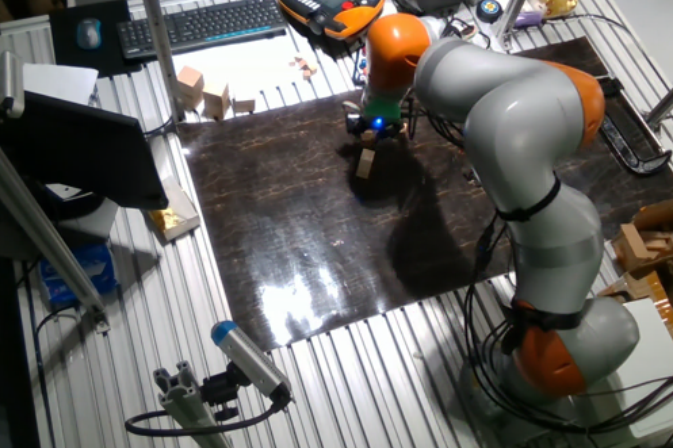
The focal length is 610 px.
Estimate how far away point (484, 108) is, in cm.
87.6
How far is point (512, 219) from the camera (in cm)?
92.9
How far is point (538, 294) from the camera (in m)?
0.944
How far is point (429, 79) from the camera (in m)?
1.031
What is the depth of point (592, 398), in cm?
97.5
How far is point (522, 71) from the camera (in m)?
0.945
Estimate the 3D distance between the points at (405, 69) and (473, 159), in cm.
35.1
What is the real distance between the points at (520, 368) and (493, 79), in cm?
46.1
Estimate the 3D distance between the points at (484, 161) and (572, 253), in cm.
19.6
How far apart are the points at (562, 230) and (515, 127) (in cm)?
17.5
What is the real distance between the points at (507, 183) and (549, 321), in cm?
23.2
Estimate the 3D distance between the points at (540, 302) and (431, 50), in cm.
45.3
